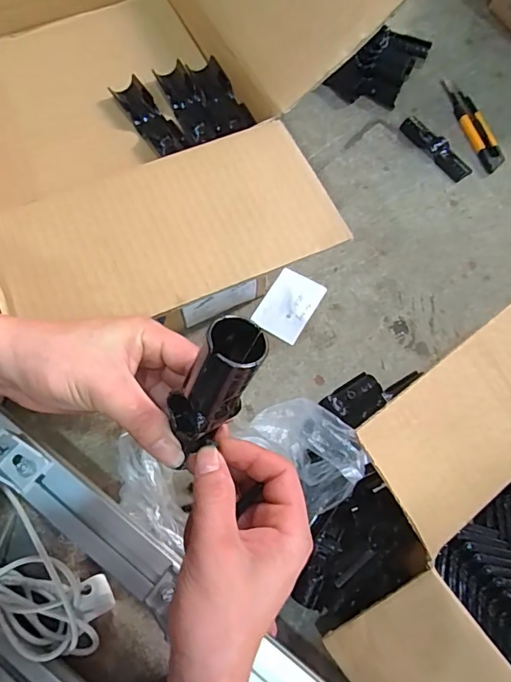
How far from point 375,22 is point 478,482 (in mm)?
391

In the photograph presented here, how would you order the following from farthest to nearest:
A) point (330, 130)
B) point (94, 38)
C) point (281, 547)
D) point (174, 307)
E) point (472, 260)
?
point (330, 130) → point (472, 260) → point (94, 38) → point (174, 307) → point (281, 547)

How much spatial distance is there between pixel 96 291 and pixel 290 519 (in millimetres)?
208

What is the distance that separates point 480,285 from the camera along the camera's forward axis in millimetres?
657

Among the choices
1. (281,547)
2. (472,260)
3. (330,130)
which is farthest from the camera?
(330,130)

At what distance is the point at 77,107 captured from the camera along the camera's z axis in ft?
1.655

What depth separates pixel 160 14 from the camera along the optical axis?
0.562 meters

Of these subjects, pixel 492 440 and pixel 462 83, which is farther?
pixel 462 83

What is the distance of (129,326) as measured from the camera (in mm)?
297

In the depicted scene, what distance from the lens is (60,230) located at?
35.7cm

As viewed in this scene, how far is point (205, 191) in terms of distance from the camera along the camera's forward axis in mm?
371

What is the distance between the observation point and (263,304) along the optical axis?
0.643 meters

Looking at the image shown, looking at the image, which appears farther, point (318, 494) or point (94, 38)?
point (94, 38)

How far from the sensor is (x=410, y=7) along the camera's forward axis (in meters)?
0.839

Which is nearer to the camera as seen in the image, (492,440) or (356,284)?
(492,440)

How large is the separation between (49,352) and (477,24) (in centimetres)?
94.3

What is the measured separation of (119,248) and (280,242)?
0.121 metres

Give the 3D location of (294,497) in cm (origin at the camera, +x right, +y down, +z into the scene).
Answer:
(2.3, 9.1, 27.4)

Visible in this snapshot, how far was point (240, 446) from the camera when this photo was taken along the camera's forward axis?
0.286 m

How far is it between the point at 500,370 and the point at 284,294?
301 mm

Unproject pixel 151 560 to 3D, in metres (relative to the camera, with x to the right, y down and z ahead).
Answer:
(-0.087, 0.185, 0.391)

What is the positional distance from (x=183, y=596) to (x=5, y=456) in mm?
256

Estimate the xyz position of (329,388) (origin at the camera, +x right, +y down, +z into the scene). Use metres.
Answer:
(0.094, 0.060, 0.600)
